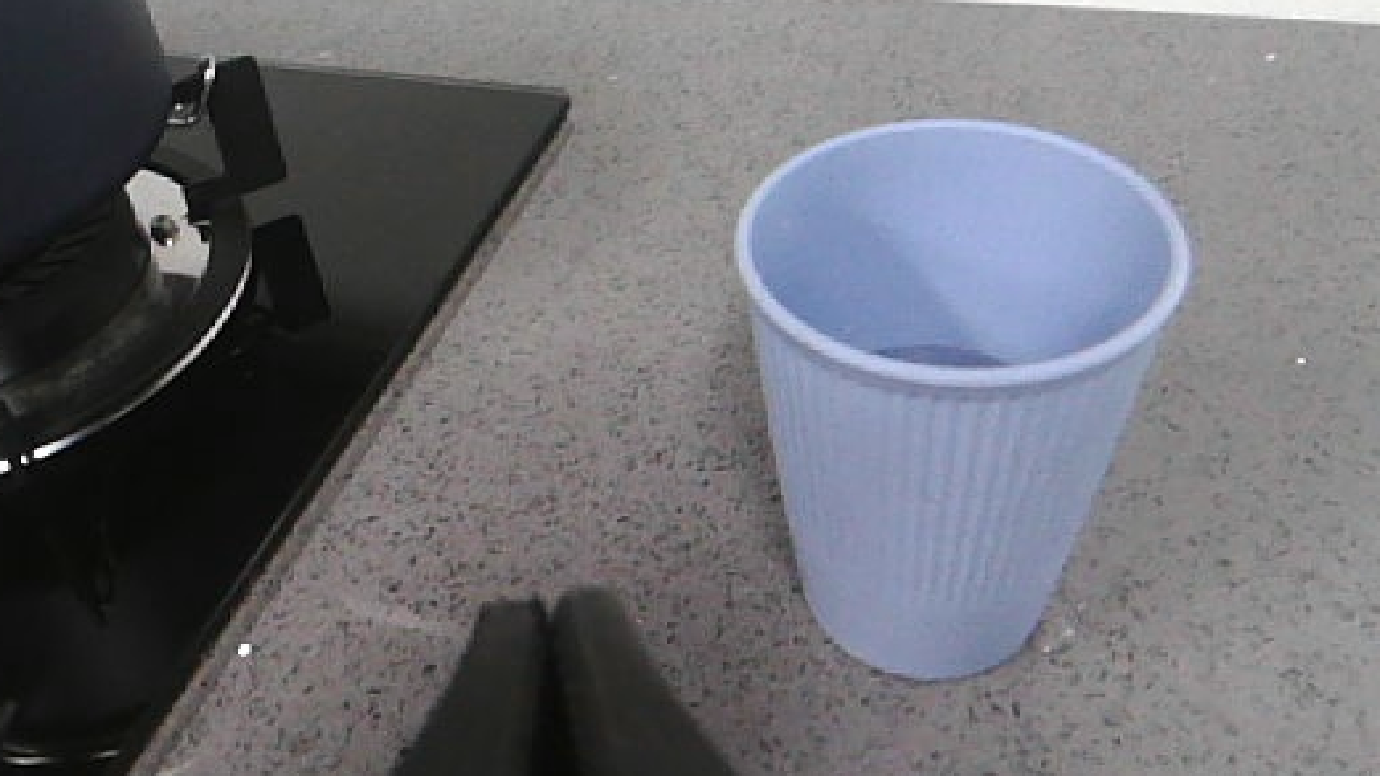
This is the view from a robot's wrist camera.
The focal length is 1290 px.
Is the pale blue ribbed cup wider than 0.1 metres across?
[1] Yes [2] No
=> 2
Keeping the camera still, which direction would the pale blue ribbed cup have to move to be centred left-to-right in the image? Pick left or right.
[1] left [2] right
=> 1
